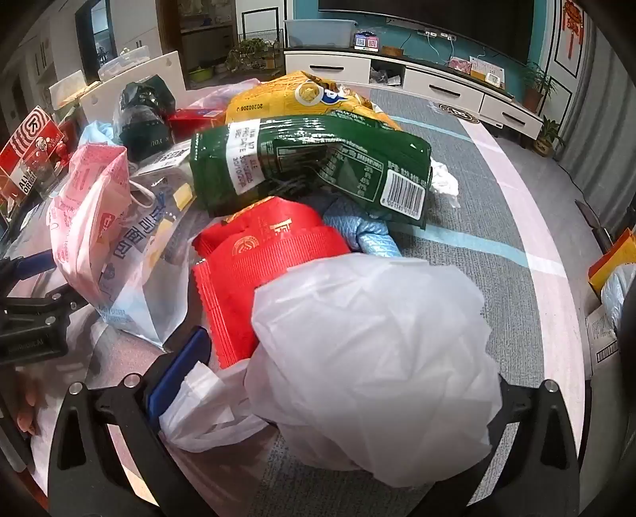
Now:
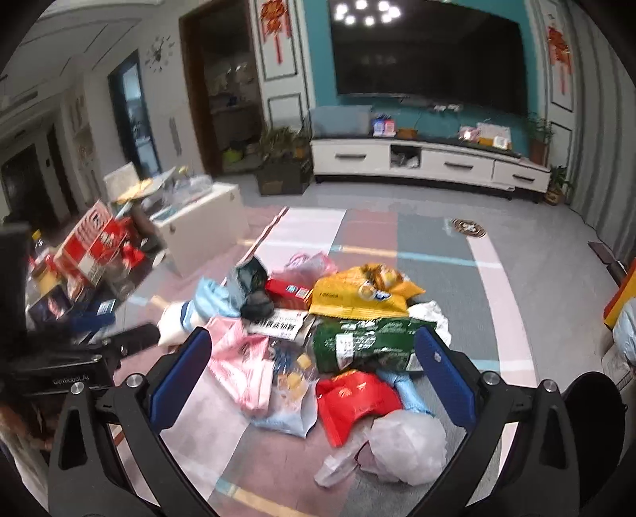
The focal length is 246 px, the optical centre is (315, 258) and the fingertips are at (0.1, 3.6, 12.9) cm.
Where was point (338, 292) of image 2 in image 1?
[263, 101]
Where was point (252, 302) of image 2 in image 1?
[133, 120]
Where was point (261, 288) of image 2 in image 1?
[151, 106]
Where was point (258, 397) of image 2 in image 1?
[77, 250]
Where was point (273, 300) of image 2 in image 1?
[174, 130]
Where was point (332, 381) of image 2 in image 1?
[225, 224]
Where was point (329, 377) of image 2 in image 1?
[222, 218]
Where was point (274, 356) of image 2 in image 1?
[150, 201]
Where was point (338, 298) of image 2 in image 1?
[263, 108]
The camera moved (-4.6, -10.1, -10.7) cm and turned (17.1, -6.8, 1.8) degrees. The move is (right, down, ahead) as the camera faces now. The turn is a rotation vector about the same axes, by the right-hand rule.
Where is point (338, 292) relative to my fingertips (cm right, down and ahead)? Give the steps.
In image 1: (263, 101)
Lens distortion: too large to triangulate
Depth ≈ 27.5 cm
Right of the camera = (x - centre x) · depth / focal length = (338 - 315) · 27.5 / 246 = 2.6 cm
Down from the camera = (y - centre y) · depth / focal length = (292 - 258) · 27.5 / 246 = 3.8 cm
From the fingertips = (right, down, depth) - fingertips = (2.6, 3.8, 27.5) - (0.1, 3.6, 12.9) = (2.5, 0.2, 14.6) cm
Between the fingers? no
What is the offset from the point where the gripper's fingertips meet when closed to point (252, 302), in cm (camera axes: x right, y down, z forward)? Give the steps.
In image 1: (133, 120)
Lens distortion: too large to triangulate
Depth ≈ 26.2 cm
Right of the camera ≈ -7.0 cm
Down from the camera ≈ 4.8 cm
From the fingertips = (right, down, depth) - fingertips = (-7.0, 4.8, 26.2) - (0.1, 3.6, 12.9) = (-7.1, 1.2, 13.3) cm
Between the fingers? no
